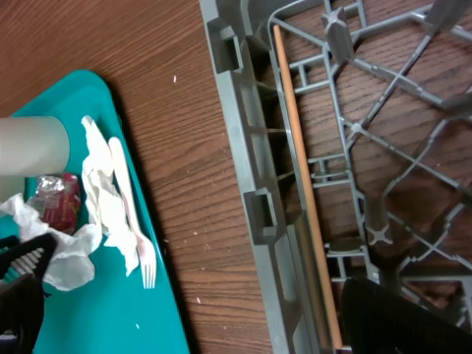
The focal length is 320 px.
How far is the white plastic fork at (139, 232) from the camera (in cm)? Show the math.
Actual size ≈ 15.7 cm
Edge pixels: (115, 138), (154, 287)
Apparent size = √((154 - 115)² + (287 - 138)²) = 154 px
Distance from the camera = focal length · actual size / apparent size = 320 · 15.7 / 154 = 32.6 cm
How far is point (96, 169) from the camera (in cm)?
33.4
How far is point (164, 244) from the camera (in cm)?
32.7
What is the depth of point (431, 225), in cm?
21.5
